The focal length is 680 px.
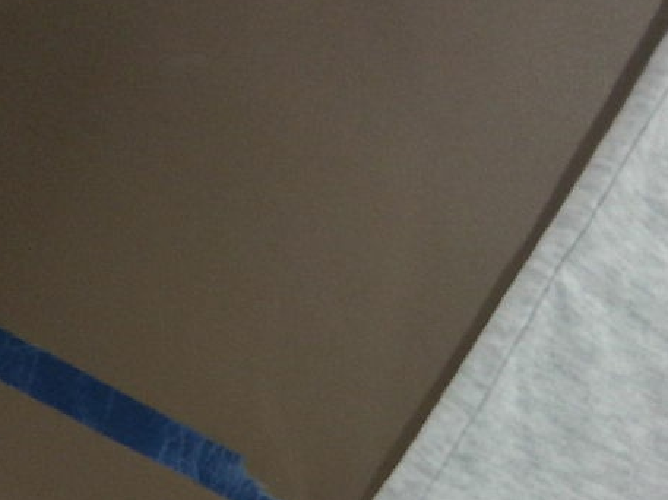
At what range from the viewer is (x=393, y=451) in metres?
0.16

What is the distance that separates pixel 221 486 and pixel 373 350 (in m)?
0.05

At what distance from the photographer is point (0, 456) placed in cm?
14.8

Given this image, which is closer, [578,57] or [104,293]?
[104,293]

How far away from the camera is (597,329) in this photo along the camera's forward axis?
0.17 m

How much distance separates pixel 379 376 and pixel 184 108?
0.256 ft

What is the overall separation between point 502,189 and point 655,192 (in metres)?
0.04

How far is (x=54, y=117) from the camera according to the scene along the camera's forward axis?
0.15 metres

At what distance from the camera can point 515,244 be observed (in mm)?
171

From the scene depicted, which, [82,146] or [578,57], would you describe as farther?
[578,57]

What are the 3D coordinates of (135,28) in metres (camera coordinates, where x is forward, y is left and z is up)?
(0.157, 0.046, 0.051)

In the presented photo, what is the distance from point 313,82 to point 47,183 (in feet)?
0.22

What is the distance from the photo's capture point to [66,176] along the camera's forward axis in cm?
15.3

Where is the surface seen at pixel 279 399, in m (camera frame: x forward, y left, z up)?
(0.159, 0.013, -0.036)

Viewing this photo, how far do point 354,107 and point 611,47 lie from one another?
68 mm

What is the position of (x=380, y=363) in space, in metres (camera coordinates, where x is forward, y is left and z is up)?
(0.164, -0.011, -0.027)

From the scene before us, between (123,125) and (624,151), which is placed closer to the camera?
(123,125)

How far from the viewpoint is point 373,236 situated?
0.541ft

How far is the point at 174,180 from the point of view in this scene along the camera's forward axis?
0.16m

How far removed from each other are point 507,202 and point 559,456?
6.5 centimetres

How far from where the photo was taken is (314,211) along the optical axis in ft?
0.53
